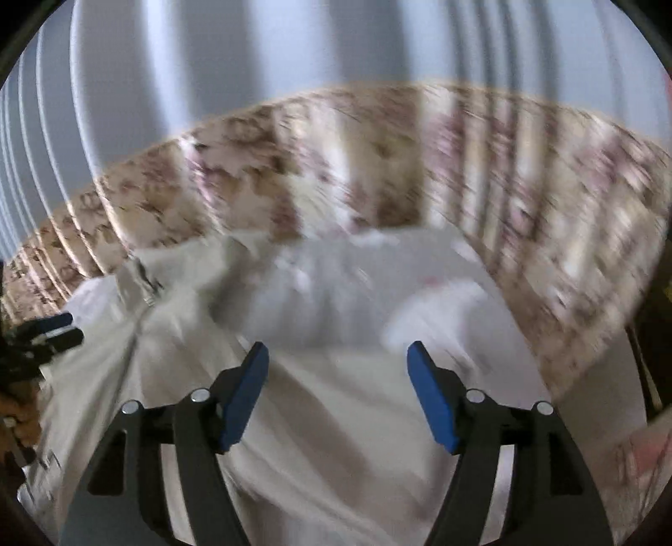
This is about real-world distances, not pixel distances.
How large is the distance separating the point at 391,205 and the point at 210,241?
0.366 meters

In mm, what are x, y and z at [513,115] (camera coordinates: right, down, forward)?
(302, -275, 299)

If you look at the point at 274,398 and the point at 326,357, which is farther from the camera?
the point at 326,357

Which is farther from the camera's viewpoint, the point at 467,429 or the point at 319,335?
the point at 319,335

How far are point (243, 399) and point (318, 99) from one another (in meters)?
0.402

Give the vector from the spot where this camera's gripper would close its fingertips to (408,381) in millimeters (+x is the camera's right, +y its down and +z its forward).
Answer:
(64, 60, 87)

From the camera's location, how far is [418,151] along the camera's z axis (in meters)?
0.451

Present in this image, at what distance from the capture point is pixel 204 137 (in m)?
0.363

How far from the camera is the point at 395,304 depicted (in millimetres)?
293

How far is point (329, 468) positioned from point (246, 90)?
1.776ft

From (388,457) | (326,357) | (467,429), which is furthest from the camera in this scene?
(326,357)

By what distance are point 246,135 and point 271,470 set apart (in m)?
0.501

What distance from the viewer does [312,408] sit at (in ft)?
0.687

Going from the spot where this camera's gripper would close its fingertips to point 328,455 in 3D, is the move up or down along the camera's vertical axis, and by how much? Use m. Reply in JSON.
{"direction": "down", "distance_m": 0.109}

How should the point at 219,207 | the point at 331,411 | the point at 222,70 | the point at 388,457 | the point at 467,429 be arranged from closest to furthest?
the point at 467,429 < the point at 388,457 < the point at 331,411 < the point at 222,70 < the point at 219,207

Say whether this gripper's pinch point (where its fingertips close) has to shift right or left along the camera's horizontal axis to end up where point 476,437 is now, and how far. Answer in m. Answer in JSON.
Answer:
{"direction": "right", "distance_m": 0.038}

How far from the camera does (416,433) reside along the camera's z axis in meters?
0.177

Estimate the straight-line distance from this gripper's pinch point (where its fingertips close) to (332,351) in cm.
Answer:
13.3

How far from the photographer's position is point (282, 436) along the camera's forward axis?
19.1 cm

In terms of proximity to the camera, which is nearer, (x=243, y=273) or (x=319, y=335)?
(x=319, y=335)

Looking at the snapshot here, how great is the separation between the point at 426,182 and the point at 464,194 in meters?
0.072

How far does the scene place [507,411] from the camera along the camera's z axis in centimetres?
6.4

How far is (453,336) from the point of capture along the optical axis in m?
0.245

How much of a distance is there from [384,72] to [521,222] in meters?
0.389

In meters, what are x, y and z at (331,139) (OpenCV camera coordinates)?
(-0.008, -0.218, 0.372)

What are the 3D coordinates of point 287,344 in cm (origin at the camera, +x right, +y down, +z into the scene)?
(-5.3, 7.3, 27.0)

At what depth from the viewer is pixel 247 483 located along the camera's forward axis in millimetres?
155
